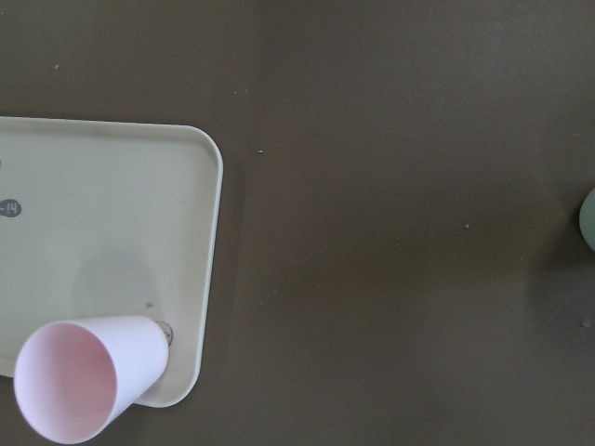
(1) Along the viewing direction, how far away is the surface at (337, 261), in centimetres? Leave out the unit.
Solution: 32.2
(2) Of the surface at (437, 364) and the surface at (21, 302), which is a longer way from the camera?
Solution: surface at (21, 302)
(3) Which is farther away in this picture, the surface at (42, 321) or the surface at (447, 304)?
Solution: surface at (42, 321)
